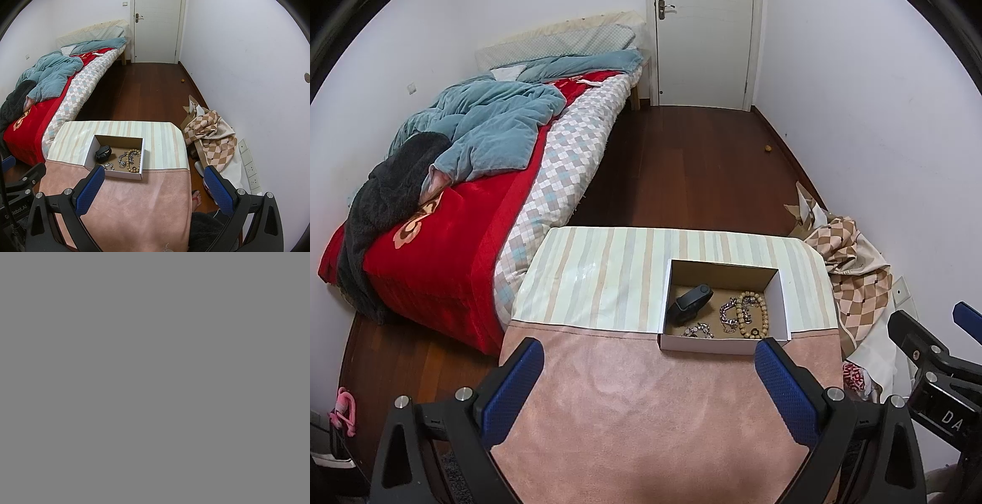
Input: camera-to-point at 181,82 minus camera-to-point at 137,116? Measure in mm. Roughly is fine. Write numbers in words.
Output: Four hundred ninety-four millimetres.
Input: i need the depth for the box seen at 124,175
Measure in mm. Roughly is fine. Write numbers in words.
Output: Three hundred thirty-three millimetres.
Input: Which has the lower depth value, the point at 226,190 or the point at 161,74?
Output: The point at 226,190.
